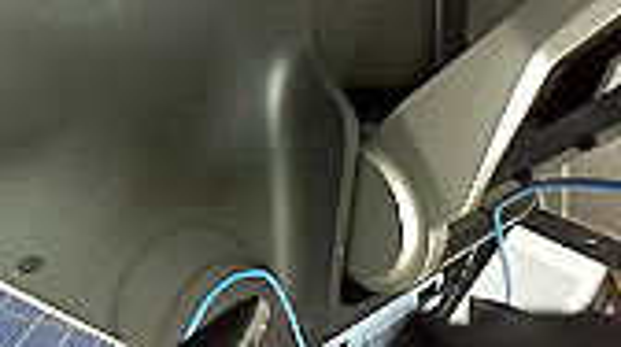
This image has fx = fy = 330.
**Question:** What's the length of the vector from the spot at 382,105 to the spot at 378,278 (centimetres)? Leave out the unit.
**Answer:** 16.7

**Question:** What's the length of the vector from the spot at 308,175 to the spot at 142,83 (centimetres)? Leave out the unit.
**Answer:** 11.3

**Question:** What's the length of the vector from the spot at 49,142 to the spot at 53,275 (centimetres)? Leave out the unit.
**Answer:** 6.8

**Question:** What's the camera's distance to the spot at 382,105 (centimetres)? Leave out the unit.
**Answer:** 31.8

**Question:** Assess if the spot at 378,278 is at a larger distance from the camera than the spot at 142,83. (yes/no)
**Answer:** Yes

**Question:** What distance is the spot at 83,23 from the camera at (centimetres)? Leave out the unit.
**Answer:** 15.0

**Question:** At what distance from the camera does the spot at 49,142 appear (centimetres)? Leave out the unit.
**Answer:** 15.4

